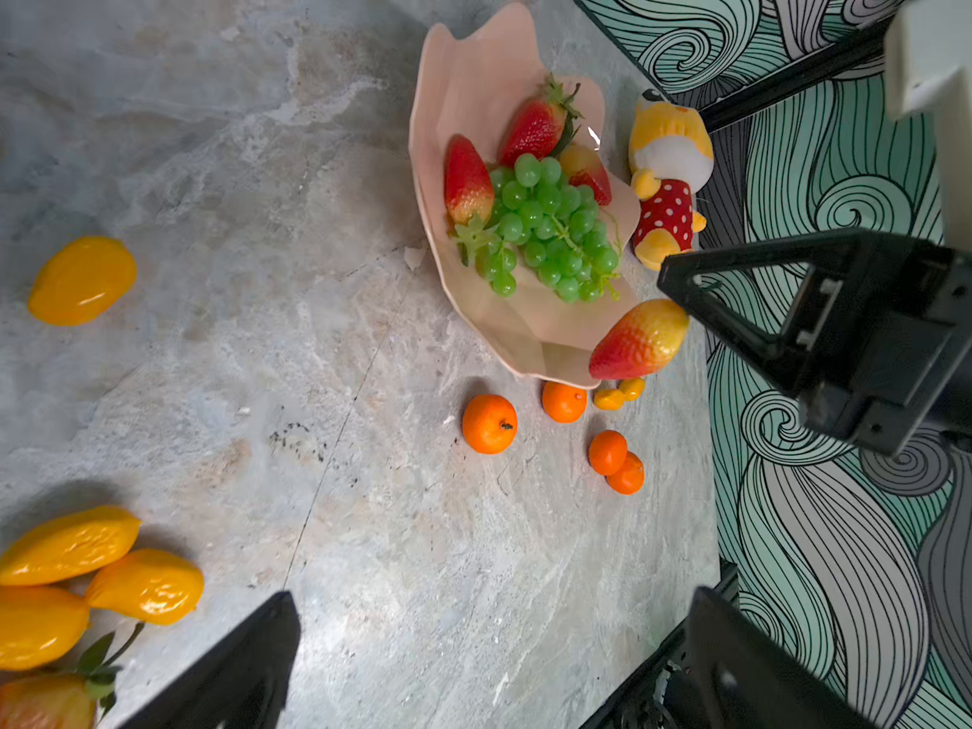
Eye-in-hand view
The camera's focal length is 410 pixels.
1. Tell me the name of whichever is farther from the gripper's fingertips, the strawberry at (x=643, y=340) or the tangerine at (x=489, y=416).
The tangerine.
2. Toward the fruit bowl at (x=485, y=71): must the strawberry at (x=643, y=340) shift left or right in the frame?
Left.
3. which way vertically in the image should the gripper go to back away from the fruit bowl at (x=485, y=71), down or up?
Down.
4. Does forward motion of 60 cm put the gripper's fingertips on the near side of the point level with the fruit bowl at (x=485, y=71)?
No.
